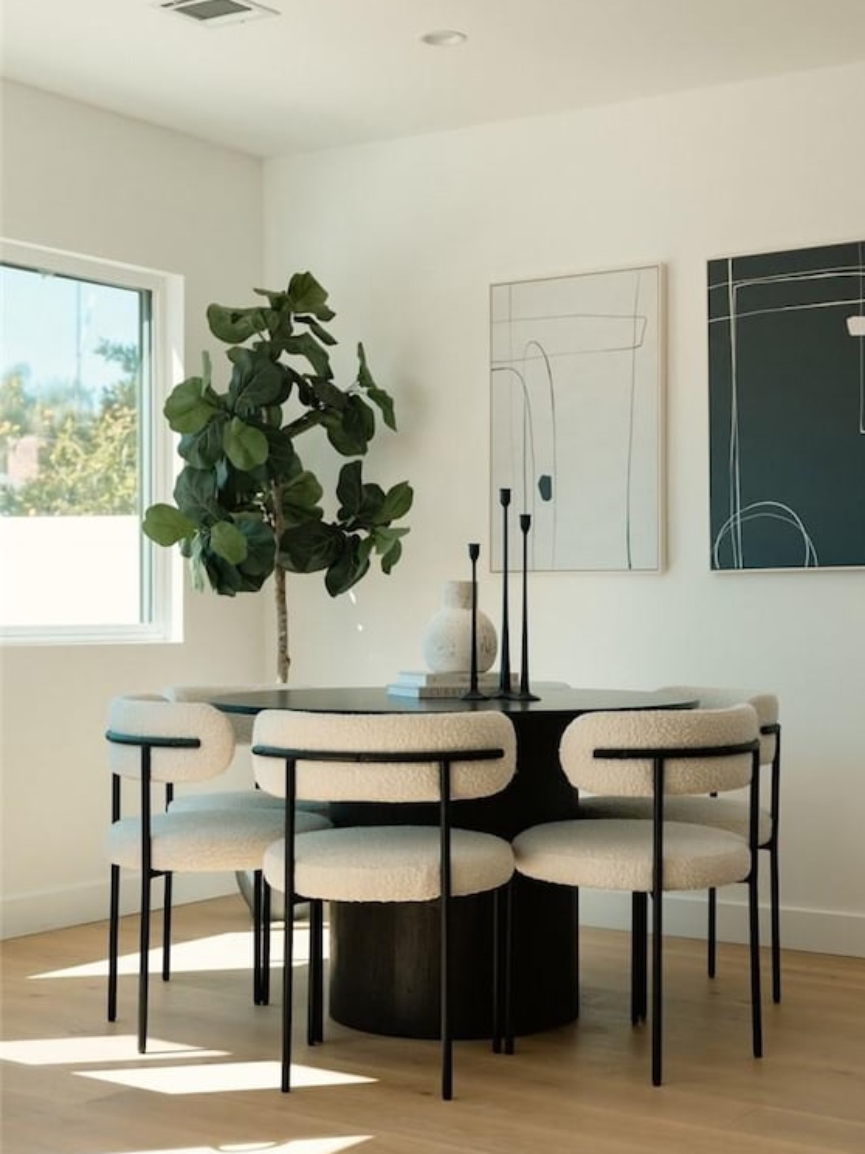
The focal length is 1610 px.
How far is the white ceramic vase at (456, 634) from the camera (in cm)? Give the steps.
Edges: (459, 581), (459, 675)
True size ≈ 26.1 cm
Apparent size = 675 - 581 = 94 px
Depth = focal length × true size / apparent size = 1610 × 26.1 / 94 = 447.0 cm
